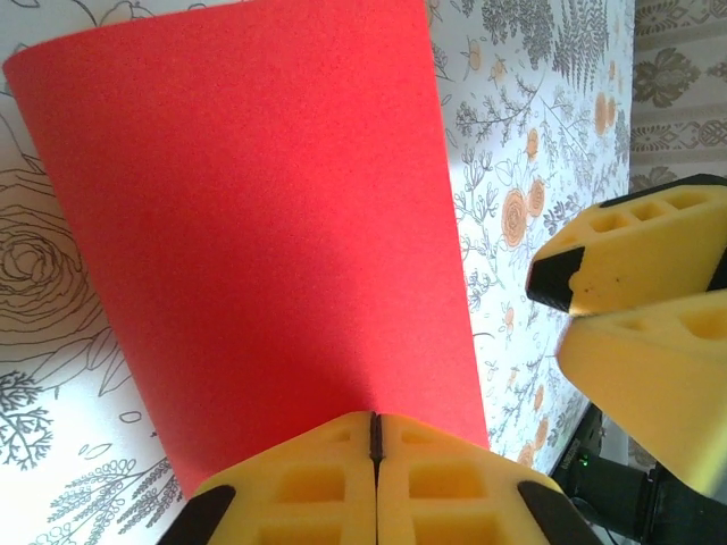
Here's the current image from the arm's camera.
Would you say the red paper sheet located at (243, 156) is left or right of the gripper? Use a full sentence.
With respect to the fingers, the red paper sheet located at (243, 156) is located on the left.

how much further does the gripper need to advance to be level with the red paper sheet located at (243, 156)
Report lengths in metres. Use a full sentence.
Along the gripper's pointing direction, the red paper sheet located at (243, 156) lies ahead of the fingertips by 0.007 m.

